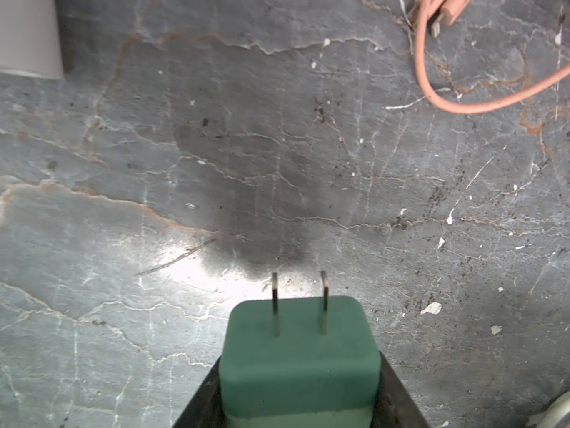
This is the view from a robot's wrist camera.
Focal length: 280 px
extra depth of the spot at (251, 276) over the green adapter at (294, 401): 68mm.
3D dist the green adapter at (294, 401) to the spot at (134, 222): 96mm.
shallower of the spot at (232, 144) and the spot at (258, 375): The spot at (258, 375).
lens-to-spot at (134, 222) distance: 125mm.
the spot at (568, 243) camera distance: 160mm.
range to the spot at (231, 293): 140mm.
